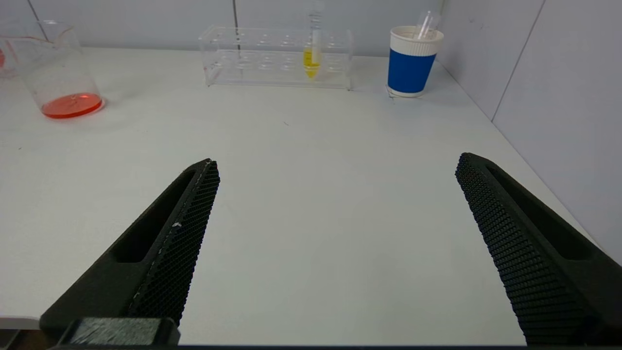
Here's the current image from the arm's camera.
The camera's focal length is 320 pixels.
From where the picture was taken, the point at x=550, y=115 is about 338mm away.
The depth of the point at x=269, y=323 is 217mm.
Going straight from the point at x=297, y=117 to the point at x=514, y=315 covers 329mm.
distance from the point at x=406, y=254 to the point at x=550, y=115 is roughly 233mm
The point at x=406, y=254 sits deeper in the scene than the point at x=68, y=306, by 201mm.
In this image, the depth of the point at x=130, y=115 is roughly 431mm.
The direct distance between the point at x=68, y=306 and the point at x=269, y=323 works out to 169mm.
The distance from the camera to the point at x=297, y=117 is 442mm.
